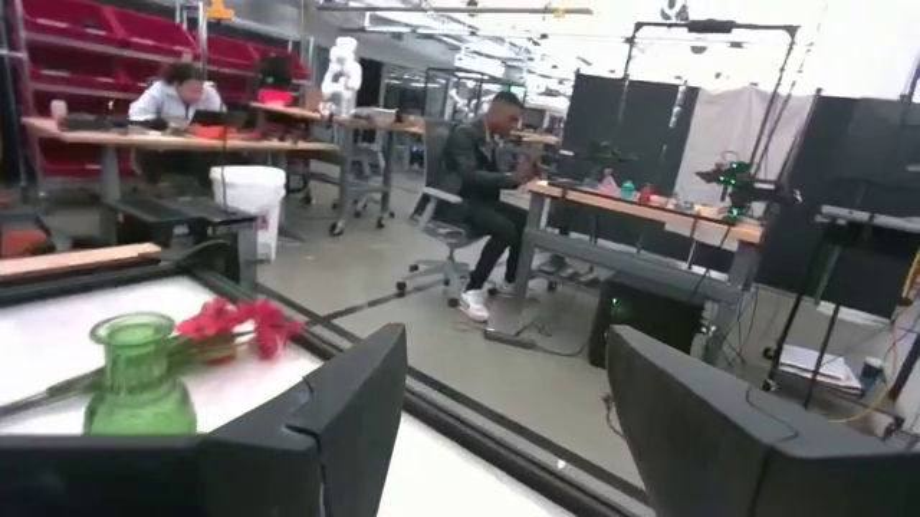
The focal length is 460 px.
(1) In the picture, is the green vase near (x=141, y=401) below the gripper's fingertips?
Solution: Yes.
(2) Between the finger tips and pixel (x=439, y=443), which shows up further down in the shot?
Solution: Pixel (x=439, y=443) is further down in the shot.
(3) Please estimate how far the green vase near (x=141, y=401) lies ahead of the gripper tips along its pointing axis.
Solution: Approximately 7 in.
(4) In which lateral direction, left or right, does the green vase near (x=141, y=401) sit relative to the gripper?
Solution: I'm going with left.
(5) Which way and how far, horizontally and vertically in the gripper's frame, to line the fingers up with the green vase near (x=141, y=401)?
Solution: Go 10 in left and 6 in down.
